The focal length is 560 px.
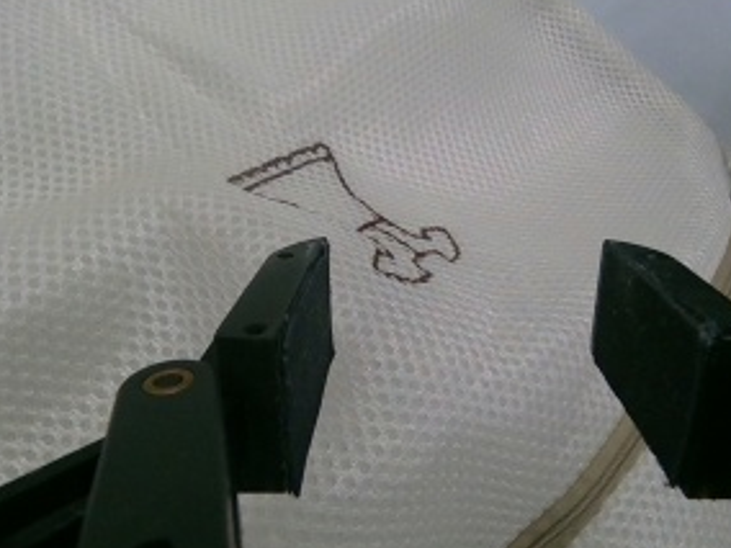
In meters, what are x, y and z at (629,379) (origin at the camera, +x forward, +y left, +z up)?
(0.091, -0.045, -0.018)

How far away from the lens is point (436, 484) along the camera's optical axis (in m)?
0.14

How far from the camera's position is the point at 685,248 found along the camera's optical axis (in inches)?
9.07

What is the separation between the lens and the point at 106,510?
55 millimetres

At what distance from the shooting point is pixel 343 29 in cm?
23.5

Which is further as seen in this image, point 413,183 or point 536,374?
point 413,183

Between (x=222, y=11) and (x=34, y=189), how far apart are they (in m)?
0.10

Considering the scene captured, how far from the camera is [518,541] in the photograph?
153 millimetres

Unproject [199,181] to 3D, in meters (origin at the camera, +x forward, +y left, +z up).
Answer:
(0.172, 0.049, 0.028)

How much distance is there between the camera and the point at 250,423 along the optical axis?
79 mm

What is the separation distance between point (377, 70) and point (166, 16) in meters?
0.08

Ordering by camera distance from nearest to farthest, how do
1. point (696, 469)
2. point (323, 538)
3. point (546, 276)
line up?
point (696, 469)
point (323, 538)
point (546, 276)

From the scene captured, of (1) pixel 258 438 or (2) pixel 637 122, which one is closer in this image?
(1) pixel 258 438

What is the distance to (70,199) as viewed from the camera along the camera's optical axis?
0.563ft

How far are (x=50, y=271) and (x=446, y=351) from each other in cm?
10.5

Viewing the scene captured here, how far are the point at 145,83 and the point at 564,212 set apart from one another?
167mm

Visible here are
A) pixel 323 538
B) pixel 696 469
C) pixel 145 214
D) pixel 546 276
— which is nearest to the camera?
pixel 696 469

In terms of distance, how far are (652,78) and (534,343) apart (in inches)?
7.25

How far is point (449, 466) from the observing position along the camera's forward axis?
14.7 centimetres

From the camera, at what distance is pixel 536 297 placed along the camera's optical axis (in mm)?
191

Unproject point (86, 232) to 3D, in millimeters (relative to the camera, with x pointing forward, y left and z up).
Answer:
(153, 73, 11)

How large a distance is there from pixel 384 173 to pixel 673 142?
0.506 feet
